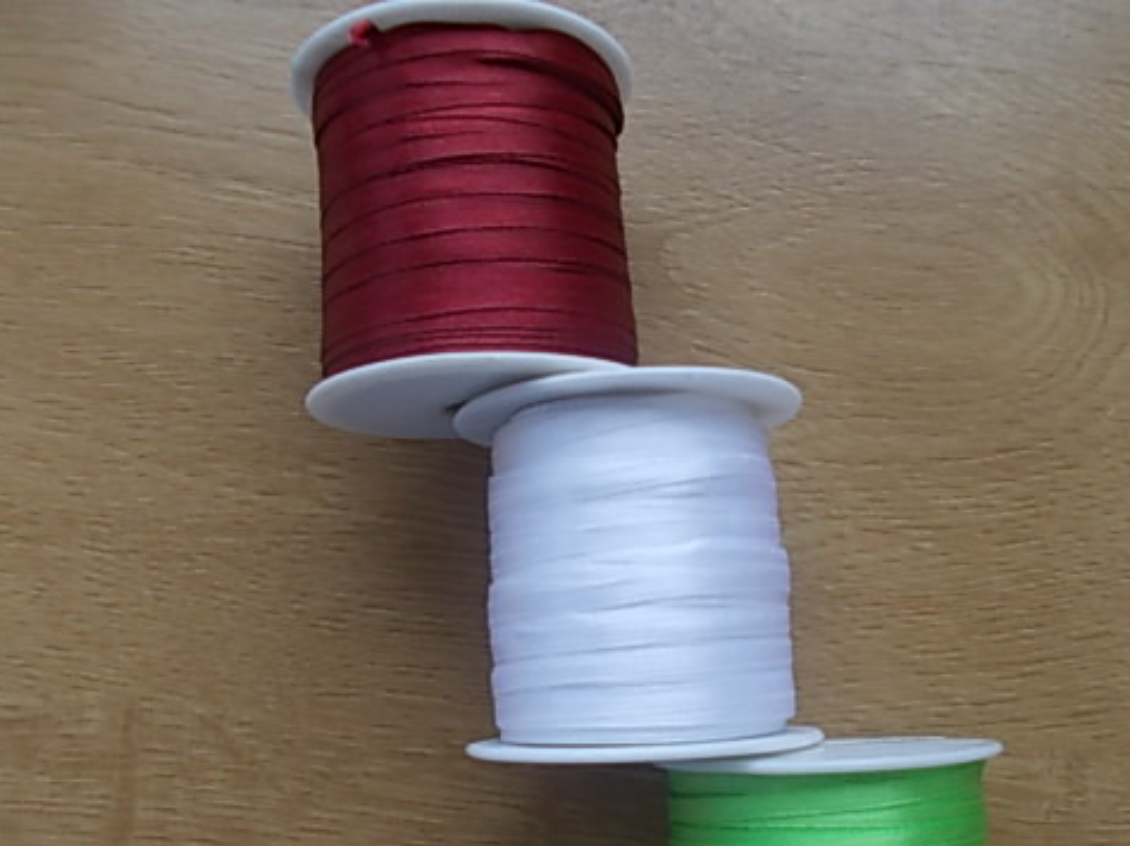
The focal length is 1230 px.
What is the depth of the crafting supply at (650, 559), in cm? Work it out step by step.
Opposite edges: (634, 369), (634, 748)
Actual size: about 5.8 cm
Apparent size = 748 - 369 = 379 px
Distance from the camera = focal length * actual size / apparent size = 1230 * 5.8 / 379 = 18.8 cm
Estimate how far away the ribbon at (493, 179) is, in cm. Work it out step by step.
Opposite edges: (473, 24), (473, 352)
Actual size: about 5.1 cm
Apparent size = 352 - 24 = 328 px
Distance from the camera = focal length * actual size / apparent size = 1230 * 5.1 / 328 = 19.1 cm
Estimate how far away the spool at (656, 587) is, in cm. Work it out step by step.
Opposite edges: (634, 368), (634, 762)
Actual size: about 6.0 cm
Apparent size = 762 - 368 = 394 px
Distance from the camera = focal length * actual size / apparent size = 1230 * 6.0 / 394 = 18.7 cm
